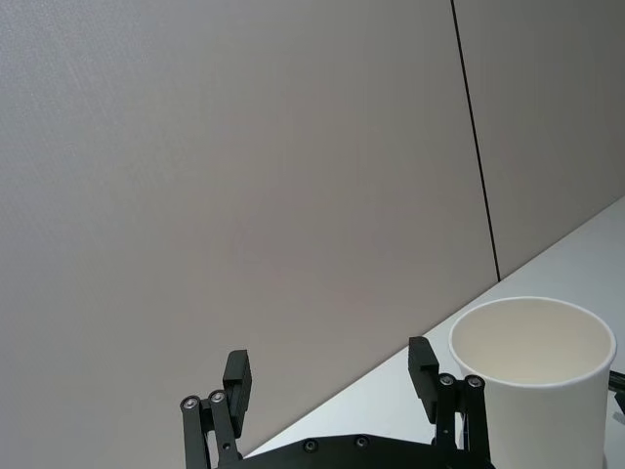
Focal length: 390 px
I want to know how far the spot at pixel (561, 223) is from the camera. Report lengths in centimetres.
56.1 centimetres.
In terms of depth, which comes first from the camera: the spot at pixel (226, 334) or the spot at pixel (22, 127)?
The spot at pixel (22, 127).
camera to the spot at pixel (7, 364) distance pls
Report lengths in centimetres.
25.9 centimetres.
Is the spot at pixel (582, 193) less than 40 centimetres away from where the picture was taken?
No.
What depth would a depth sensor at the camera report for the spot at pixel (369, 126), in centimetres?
37.5 centimetres.
